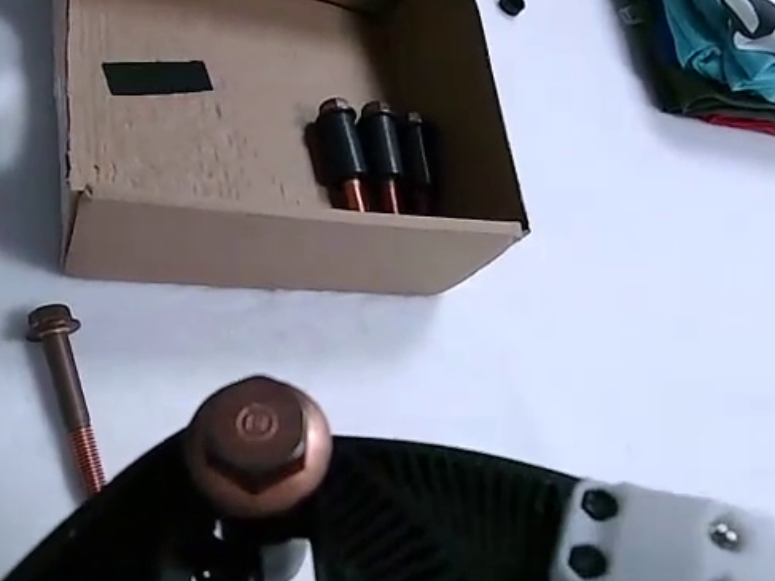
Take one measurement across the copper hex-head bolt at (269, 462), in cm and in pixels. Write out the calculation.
Real span ≈ 2.2 cm
Edge pixels: (218, 392), (298, 501)
Apparent span = √((298 - 218)² + (501 - 392)²) = 135 px
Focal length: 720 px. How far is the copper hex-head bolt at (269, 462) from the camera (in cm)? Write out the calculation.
Depth = focal length · real span / apparent span = 720 · 2.2 / 135 = 11.7 cm
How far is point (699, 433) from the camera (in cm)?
40.3
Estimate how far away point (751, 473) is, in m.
0.41
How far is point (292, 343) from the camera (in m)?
0.33
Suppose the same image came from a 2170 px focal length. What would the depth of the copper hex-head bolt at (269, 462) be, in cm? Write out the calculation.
Depth = focal length · real span / apparent span = 2170 · 2.2 / 135 = 35.4 cm
